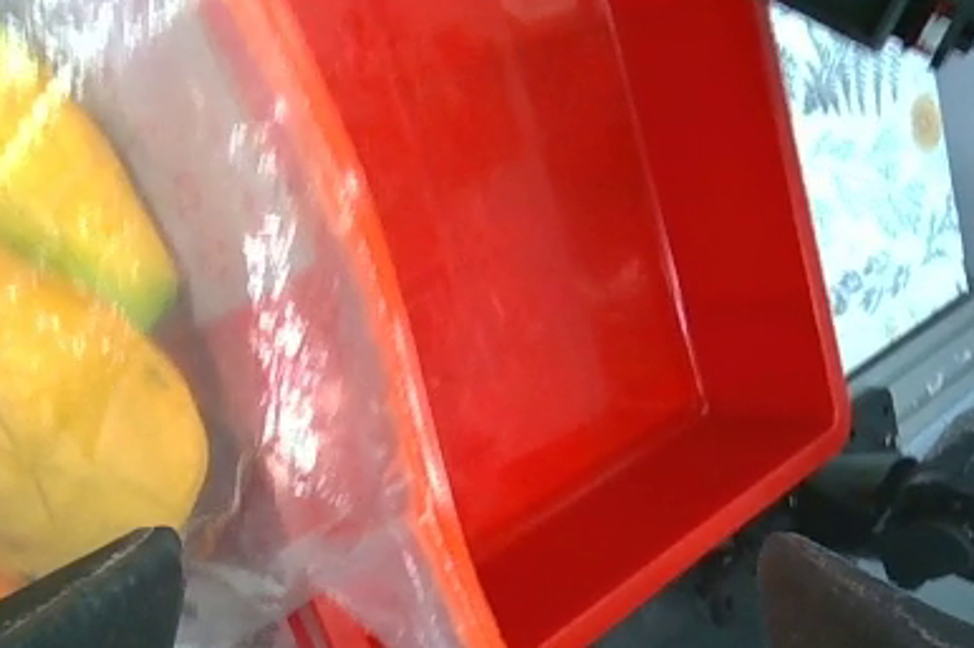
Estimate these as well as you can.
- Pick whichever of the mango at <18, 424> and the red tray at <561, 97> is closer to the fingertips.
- the mango
